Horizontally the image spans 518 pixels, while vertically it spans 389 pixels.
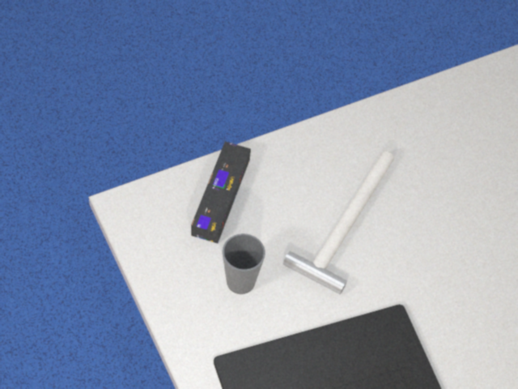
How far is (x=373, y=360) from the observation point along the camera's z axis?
1798mm

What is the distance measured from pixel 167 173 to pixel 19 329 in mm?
1000

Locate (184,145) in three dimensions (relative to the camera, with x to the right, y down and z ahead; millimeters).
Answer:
(-210, -139, 3140)

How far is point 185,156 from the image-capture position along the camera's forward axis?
10.238 ft

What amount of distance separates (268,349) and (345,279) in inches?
7.12

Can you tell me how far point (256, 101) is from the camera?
3241 millimetres

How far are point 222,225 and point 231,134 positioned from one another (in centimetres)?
129.3

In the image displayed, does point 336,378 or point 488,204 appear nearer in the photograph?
point 336,378

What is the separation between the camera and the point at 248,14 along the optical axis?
3.423m

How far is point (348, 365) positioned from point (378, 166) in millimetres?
390

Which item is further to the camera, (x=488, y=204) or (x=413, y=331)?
(x=488, y=204)

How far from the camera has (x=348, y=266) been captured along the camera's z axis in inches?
74.98

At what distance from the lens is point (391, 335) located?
1.825 metres

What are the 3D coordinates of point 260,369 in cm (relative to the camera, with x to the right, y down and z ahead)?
(0.2, 28.0, 177.7)

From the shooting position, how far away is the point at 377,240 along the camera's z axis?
1937 millimetres

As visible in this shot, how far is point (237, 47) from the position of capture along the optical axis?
334.9cm

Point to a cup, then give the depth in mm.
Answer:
(243, 258), 1858 mm

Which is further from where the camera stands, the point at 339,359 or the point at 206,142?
the point at 206,142
